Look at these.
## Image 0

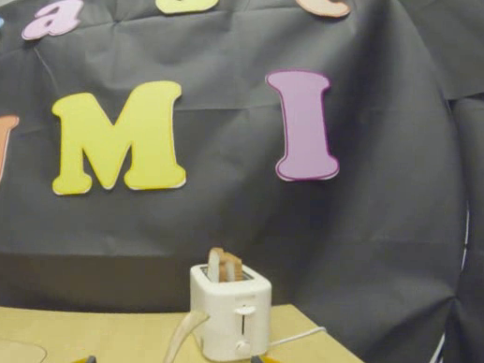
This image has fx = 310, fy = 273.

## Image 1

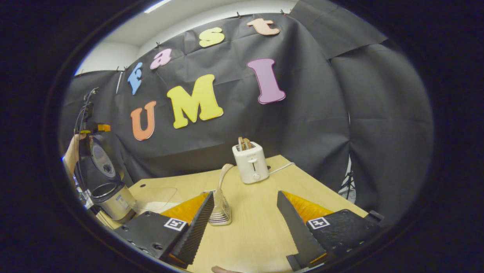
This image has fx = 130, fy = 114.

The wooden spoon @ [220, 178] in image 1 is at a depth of 33.9 cm.
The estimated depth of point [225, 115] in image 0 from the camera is 74.2 cm.
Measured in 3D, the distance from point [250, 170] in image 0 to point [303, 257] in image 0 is 27.3 cm.
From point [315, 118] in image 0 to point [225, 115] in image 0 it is 21.8 cm.
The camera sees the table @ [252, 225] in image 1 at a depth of 26.3 cm.
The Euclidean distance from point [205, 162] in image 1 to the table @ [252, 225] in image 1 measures 61.1 cm.
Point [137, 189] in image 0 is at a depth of 71.0 cm.
